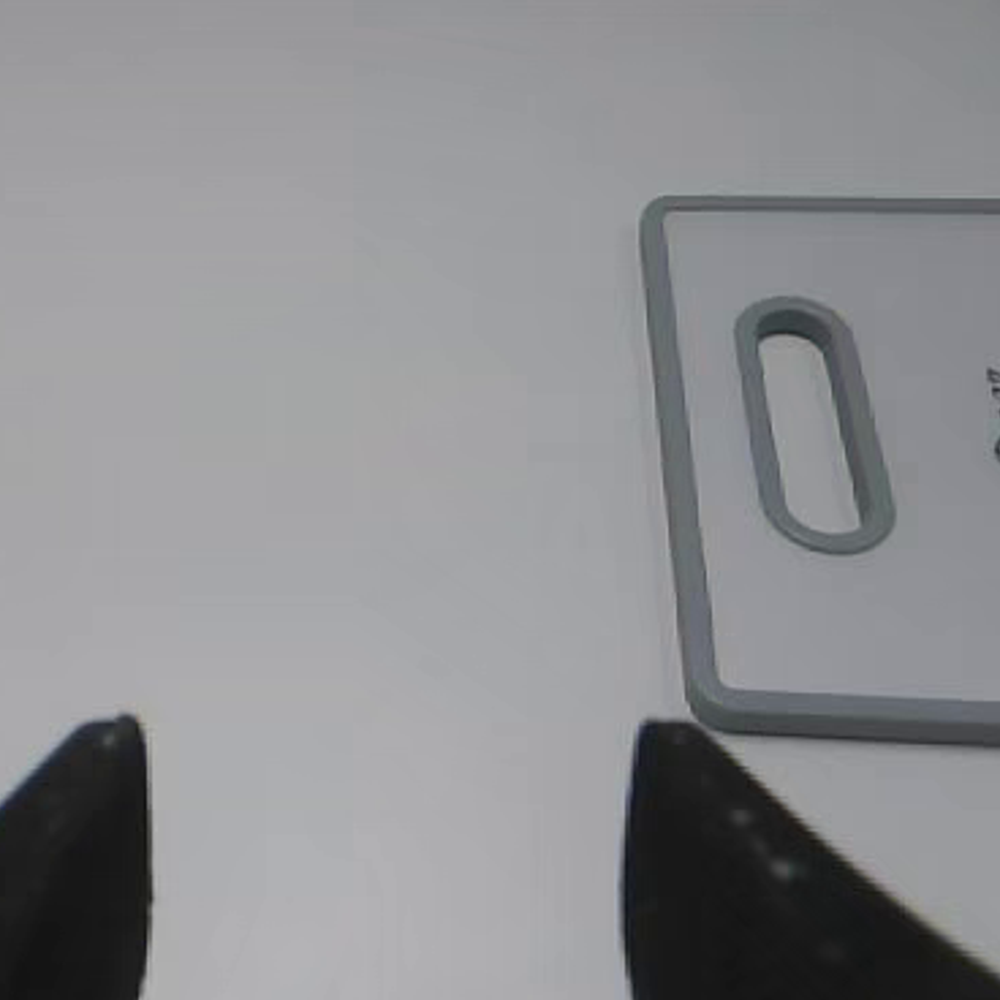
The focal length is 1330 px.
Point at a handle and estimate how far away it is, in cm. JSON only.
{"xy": [773, 316], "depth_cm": 47.4}
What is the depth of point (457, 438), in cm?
45.2
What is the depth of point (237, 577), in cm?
41.8
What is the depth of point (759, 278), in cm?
48.6
